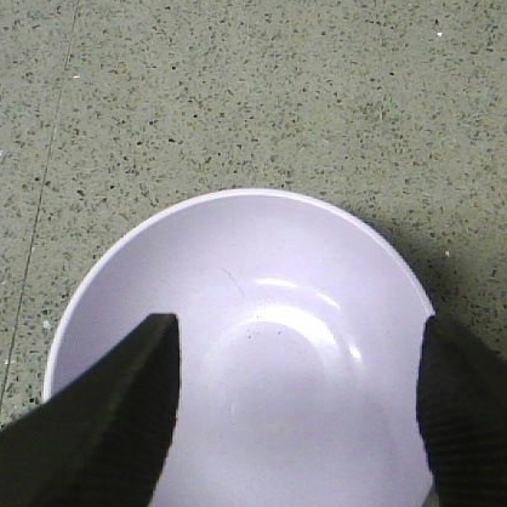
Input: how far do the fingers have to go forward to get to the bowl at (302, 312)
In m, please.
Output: 0.11
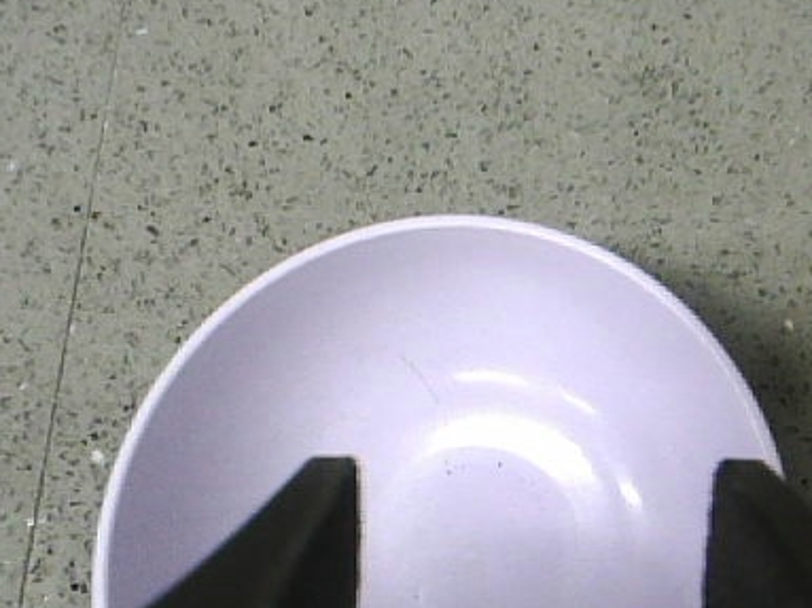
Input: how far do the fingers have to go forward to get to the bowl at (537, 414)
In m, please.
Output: 0.12
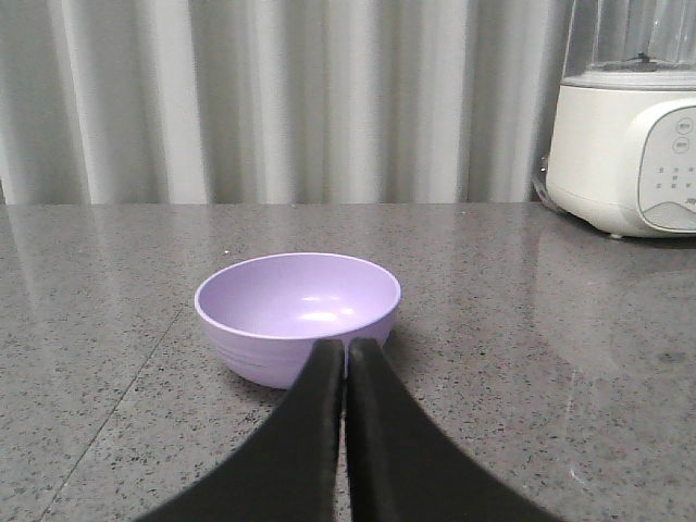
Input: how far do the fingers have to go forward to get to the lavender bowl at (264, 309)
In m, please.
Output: 0.25
